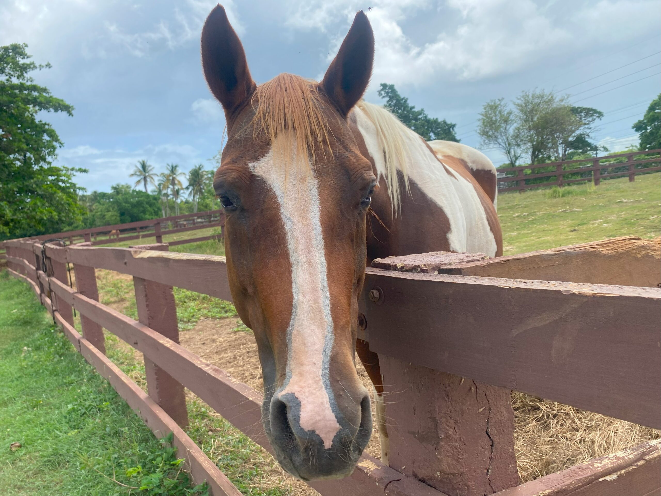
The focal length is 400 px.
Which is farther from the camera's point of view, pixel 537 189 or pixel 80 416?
pixel 537 189

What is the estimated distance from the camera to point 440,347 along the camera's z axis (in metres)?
0.97

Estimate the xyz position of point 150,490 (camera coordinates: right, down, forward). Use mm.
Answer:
(-1053, 1419, 2355)

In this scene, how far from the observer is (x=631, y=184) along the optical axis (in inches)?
534

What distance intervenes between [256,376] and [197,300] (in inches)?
155

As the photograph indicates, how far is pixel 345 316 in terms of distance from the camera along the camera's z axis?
3.58 ft

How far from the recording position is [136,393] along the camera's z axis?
3.14 m

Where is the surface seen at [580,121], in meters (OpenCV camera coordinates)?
(22.03, -11.12, 35.41)

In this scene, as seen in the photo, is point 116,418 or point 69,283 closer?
point 116,418

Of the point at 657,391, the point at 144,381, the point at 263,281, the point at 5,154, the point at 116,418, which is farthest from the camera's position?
the point at 5,154

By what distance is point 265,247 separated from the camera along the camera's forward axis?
123cm

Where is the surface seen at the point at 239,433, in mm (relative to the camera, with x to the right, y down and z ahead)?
(-689, 1396, 3035)

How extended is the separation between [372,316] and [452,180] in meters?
2.19

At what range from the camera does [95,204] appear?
68.2 metres

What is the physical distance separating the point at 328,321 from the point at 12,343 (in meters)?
6.94

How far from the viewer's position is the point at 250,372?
166 inches

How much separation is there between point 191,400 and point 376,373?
90.6 inches

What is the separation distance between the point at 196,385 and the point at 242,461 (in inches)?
31.5

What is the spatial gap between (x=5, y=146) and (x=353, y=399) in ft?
71.1

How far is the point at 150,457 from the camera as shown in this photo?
8.59 feet

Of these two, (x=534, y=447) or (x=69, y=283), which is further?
(x=69, y=283)

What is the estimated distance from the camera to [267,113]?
57.3 inches

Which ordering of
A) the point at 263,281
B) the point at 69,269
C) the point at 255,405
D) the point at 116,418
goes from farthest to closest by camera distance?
1. the point at 69,269
2. the point at 116,418
3. the point at 255,405
4. the point at 263,281
